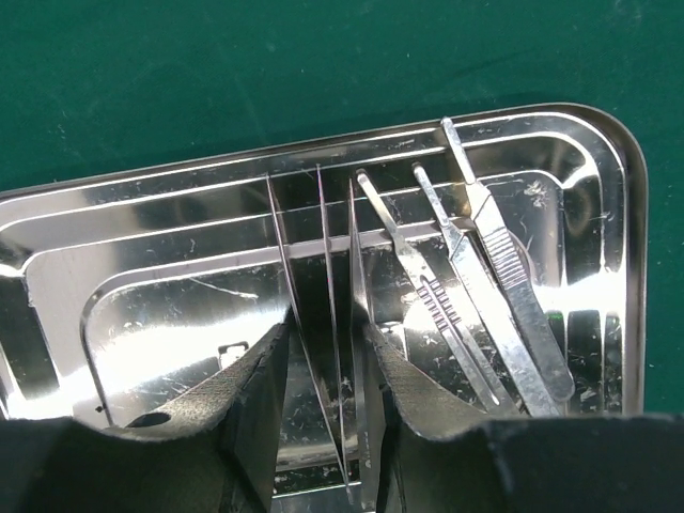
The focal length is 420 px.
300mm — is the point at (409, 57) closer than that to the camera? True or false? True.
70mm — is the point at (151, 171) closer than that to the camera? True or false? False.
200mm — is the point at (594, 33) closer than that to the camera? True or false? True.
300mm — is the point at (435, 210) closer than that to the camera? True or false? True.
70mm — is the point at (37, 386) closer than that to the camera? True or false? False.
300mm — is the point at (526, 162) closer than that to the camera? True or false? True.
